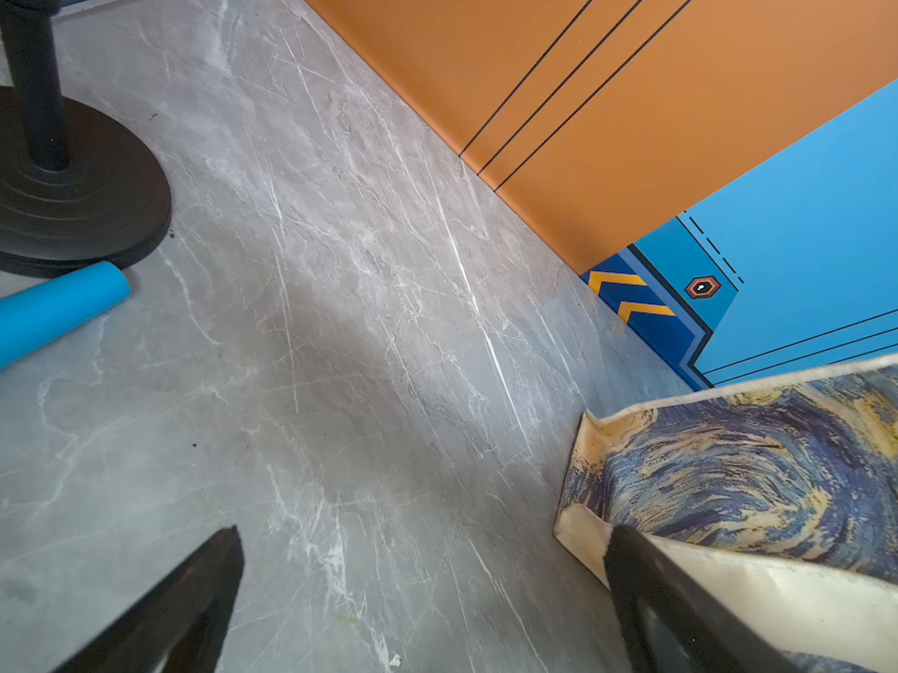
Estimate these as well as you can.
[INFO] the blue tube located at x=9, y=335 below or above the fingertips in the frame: above
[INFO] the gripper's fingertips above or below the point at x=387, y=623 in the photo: above
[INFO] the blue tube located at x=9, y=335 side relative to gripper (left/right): left
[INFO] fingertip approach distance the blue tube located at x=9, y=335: 9.3 centimeters
